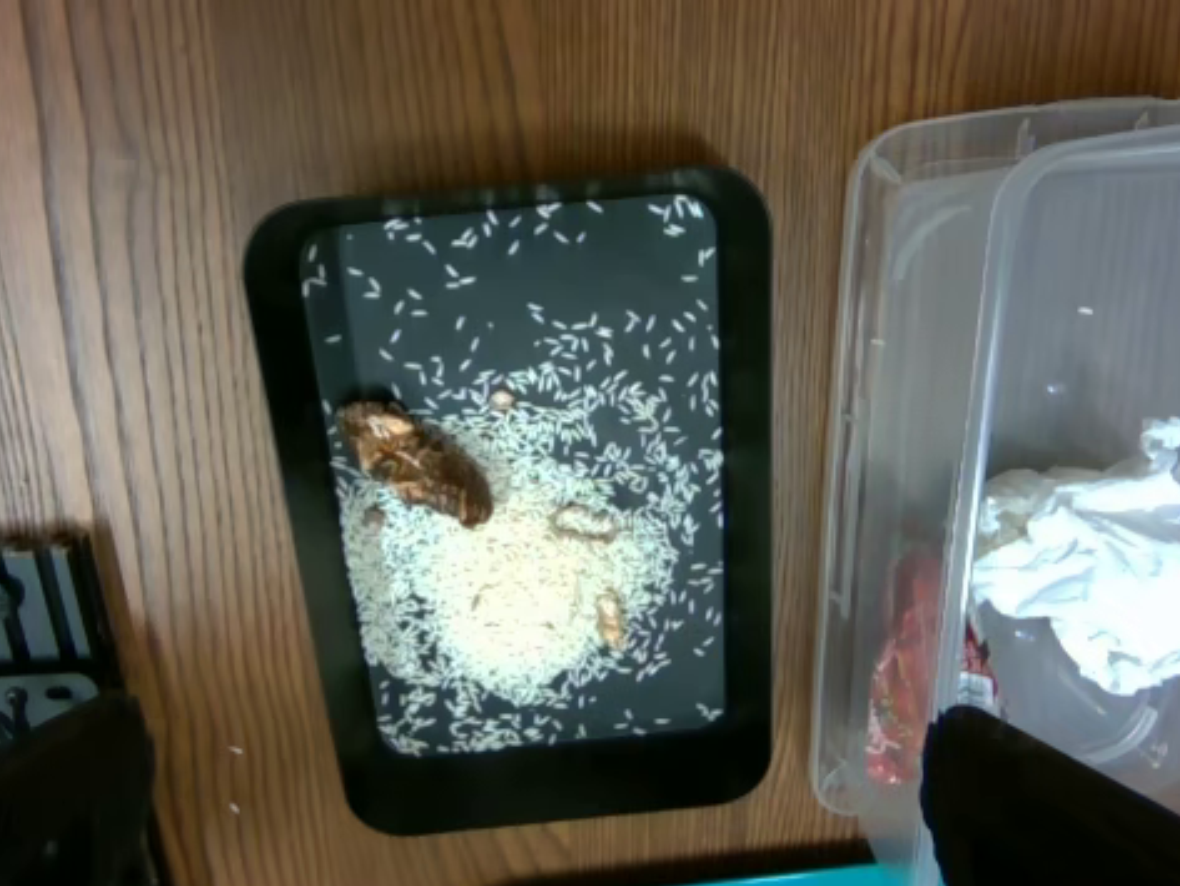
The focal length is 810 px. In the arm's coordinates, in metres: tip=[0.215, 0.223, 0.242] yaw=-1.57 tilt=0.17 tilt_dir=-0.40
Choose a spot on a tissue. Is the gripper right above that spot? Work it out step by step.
Tissue: pixel (1096, 537)
Going straight down, the gripper lands at: (499, 356)
Offset right in the picture ≈ 0.228 m
Offset up in the picture ≈ -0.061 m
Picture right, in the arm's axes = (cos(yaw), sin(yaw)) = (cos(-1.57), sin(-1.57)) = (0.001, -1.000)
Picture up, in the arm's axes = (-sin(yaw), cos(yaw)) = (1.000, 0.001)
Move = offset right × picture right + offset up × picture up = 0.228 × (0.001, -1.000) + (-0.061) × (1.000, 0.001) = (-0.061, -0.228) m
Goal = tip + move = (0.215, 0.223) + (-0.061, -0.228) = (0.154, -0.005) m
Distance to move = √((-0.061)² + (-0.228)²) = 0.236 m
Lined up (within 0.02 m)? 0.236 ≥ 0.02, so no
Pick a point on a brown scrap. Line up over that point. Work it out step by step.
Brown scrap: pixel (407, 457)
Going straight down, the gripper lands at: (499, 356)
Offset right in the picture ≈ -0.037 m
Offset up in the picture ≈ -0.039 m
Picture right, in the arm's axes = (cos(yaw), sin(yaw)) = (cos(-1.57), sin(-1.57)) = (0.001, -1.000)
Picture up, in the arm's axes = (-sin(yaw), cos(yaw)) = (1.000, 0.001)
Move = offset right × picture right + offset up × picture up = -0.037 × (0.001, -1.000) + (-0.039) × (1.000, 0.001) = (-0.039, 0.037) m
Goal = tip + move = (0.215, 0.223) + (-0.039, 0.037) = (0.176, 0.260) m
Distance to move = √((-0.039)² + 0.037²) = 0.054 m
Lined up before moving (within 0.02 m)? 0.054 ≥ 0.02, so no
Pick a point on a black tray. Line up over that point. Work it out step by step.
Black tray: pixel (684, 764)
Going straight down, the gripper lands at: (499, 356)
Offset right in the picture ≈ 0.088 m
Offset up in the picture ≈ -0.200 m
Picture right, in the arm's axes = (cos(yaw), sin(yaw)) = (cos(-1.57), sin(-1.57)) = (0.001, -1.000)
Picture up, in the arm's axes = (-sin(yaw), cos(yaw)) = (1.000, 0.001)
Move = offset right × picture right + offset up × picture up = 0.088 × (0.001, -1.000) + (-0.200) × (1.000, 0.001) = (-0.200, -0.088) m
Goal = tip + move = (0.215, 0.223) + (-0.200, -0.088) = (0.015, 0.135) m
Distance to move = √((-0.200)² + (-0.088)²) = 0.219 m
Lined up before moving (within 0.02 m)? 0.219 ≥ 0.02, so no
